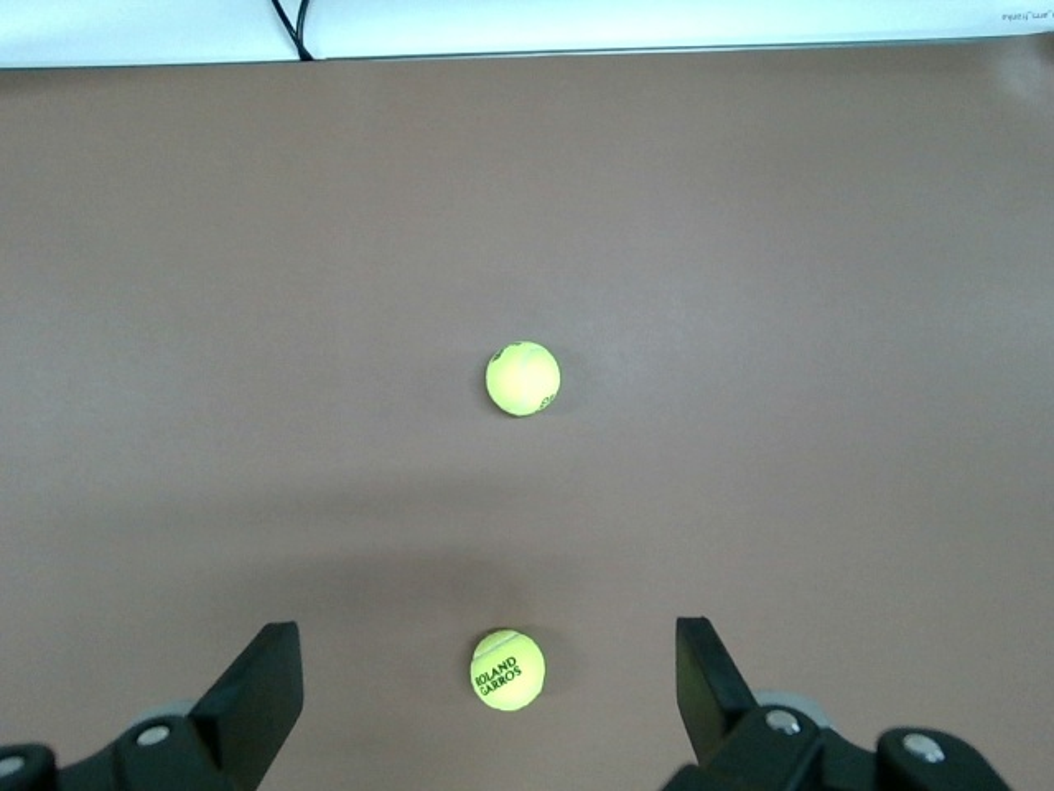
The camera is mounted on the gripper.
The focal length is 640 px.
the tennis ball @ x=506, y=659 width estimate = 6.4 centimetres
